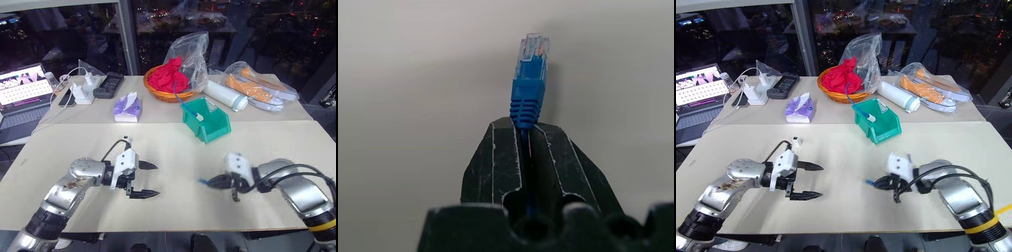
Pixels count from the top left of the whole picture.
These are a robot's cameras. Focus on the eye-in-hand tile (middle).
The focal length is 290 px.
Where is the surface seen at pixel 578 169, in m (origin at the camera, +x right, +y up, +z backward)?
(0.017, -0.010, -0.069)

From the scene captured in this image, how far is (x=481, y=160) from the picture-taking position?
0.071 meters

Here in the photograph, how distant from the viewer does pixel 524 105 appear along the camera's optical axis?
108mm

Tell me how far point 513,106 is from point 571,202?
0.055m

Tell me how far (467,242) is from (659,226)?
0.121 feet

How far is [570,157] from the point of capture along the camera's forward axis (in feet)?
0.238

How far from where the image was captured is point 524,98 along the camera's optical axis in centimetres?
10.9

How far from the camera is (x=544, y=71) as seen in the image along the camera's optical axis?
117 mm

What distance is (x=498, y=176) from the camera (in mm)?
65

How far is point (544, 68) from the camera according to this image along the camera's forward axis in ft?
0.389

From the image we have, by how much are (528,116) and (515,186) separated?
4.8 cm

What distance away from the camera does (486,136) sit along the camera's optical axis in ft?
0.277

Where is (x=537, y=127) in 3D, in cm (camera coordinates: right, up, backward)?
(1.1, -0.1, -10.0)

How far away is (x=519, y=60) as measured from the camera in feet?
0.392

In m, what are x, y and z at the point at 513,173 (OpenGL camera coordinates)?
(0.002, -0.011, -0.066)

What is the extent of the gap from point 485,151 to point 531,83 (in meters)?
0.046

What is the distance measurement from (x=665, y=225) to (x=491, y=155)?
0.131 ft
